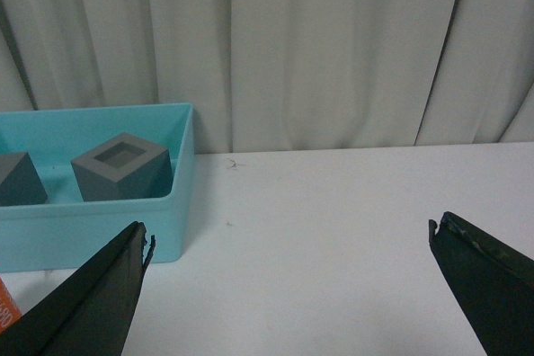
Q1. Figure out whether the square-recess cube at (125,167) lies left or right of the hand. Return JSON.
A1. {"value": "left"}

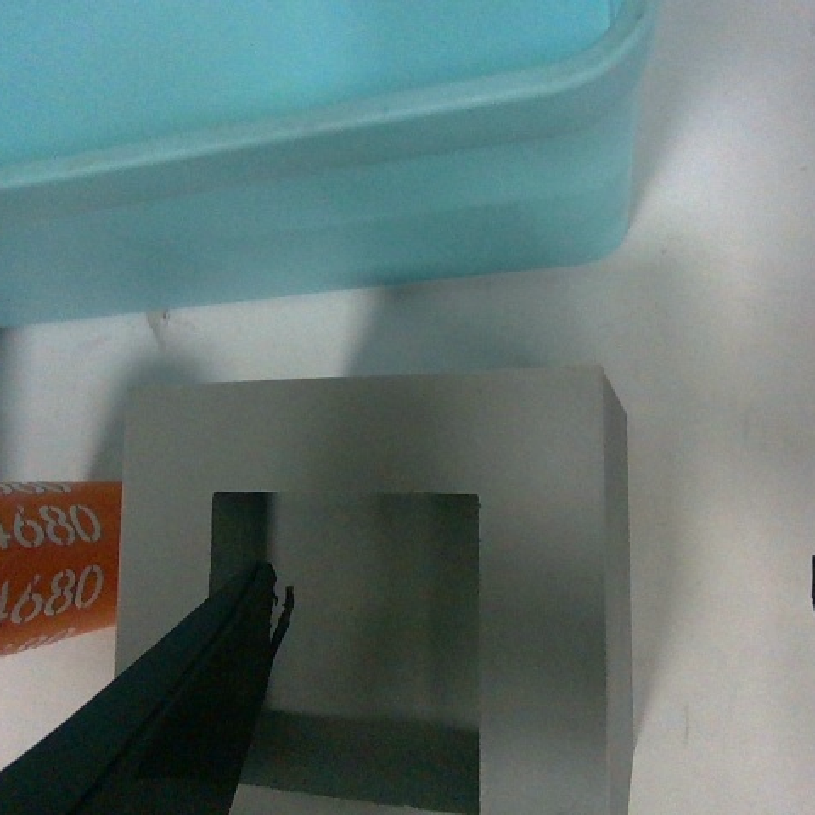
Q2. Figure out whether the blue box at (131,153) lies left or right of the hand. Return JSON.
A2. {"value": "left"}

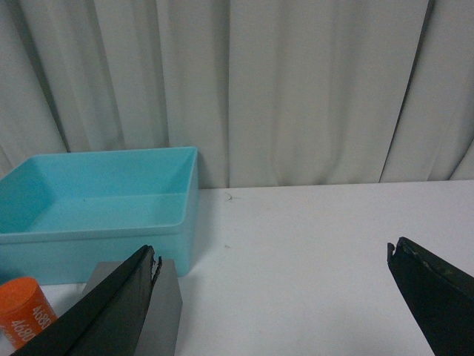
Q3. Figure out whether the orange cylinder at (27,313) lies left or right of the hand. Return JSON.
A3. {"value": "left"}

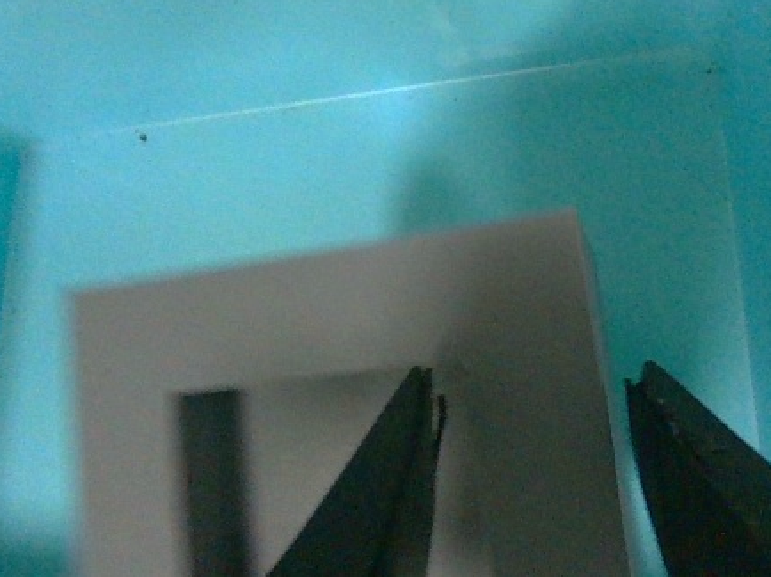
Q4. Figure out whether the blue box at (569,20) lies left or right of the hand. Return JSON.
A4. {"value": "right"}

